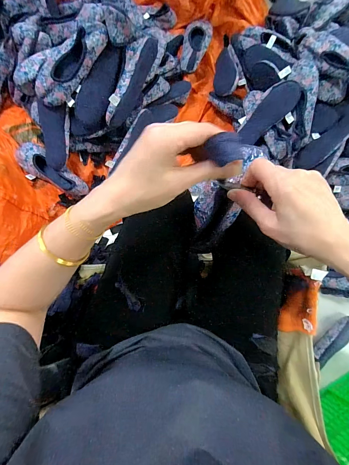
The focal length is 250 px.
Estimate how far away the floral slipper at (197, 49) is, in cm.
94.1
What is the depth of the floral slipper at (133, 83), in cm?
74.0
